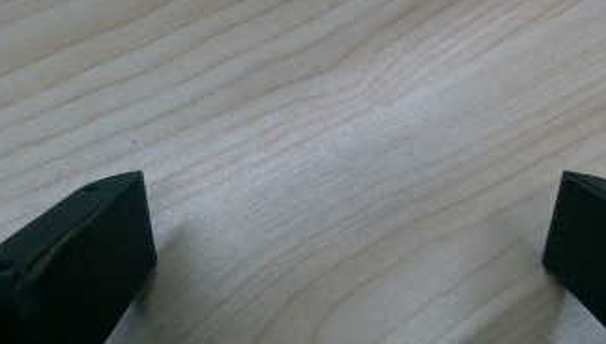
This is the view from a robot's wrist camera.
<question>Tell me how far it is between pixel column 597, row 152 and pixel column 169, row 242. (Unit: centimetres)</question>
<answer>Around 11.8 centimetres.</answer>
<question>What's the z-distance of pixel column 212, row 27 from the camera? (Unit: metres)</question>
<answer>Around 0.133 metres.</answer>
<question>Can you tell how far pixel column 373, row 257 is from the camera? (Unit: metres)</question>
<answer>Around 0.097 metres.</answer>
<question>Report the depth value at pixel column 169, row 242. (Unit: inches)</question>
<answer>Around 3.9 inches.</answer>
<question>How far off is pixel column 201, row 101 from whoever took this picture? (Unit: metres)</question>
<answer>Around 0.119 metres.</answer>
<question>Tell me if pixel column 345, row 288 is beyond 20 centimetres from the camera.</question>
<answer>No.</answer>
